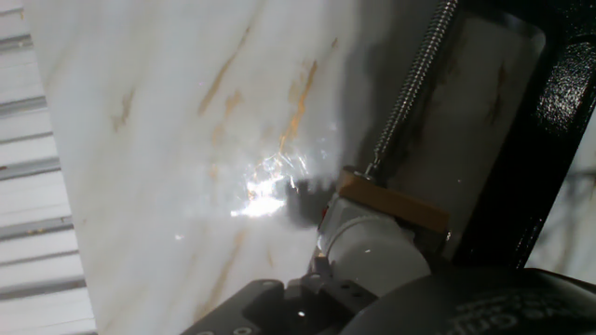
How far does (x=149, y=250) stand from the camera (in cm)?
31.2

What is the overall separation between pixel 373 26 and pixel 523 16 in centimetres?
10.5

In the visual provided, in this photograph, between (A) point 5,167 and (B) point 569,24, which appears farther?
(A) point 5,167

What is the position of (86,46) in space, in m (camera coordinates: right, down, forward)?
(-0.155, -0.087, 0.300)

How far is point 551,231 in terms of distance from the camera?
12.28 inches

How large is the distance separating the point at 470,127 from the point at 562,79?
2.62 inches

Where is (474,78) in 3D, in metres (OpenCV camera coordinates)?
(0.122, -0.065, 0.302)

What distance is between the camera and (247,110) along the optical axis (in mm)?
304

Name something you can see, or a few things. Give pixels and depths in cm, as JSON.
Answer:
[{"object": "block", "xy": [396, 202], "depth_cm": 26.9}, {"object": "bulb", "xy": [367, 256], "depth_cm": 19.3}]

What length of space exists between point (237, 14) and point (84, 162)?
0.154 metres

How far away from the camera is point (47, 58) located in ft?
0.989

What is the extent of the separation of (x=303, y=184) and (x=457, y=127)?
11.9 cm

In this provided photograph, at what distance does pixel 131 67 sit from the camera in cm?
30.2

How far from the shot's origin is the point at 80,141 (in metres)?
0.306

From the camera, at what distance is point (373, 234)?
8.12 inches

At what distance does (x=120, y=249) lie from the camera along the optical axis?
313 mm
